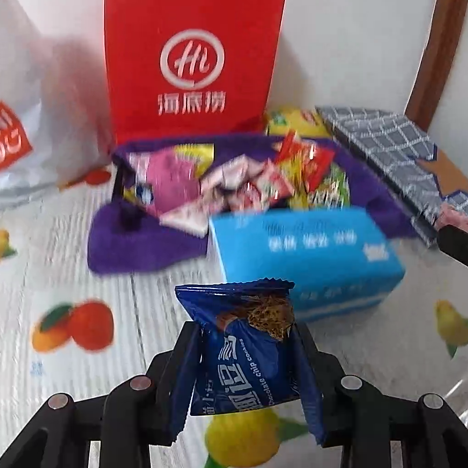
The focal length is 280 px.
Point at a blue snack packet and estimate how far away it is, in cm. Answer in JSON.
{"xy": [245, 367], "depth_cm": 10.6}
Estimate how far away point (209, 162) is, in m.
0.31
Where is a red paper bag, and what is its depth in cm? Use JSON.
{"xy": [189, 50], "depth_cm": 28.4}
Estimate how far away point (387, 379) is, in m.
0.20
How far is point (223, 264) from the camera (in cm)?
19.6
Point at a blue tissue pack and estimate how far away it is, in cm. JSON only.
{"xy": [342, 265], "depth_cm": 20.6}
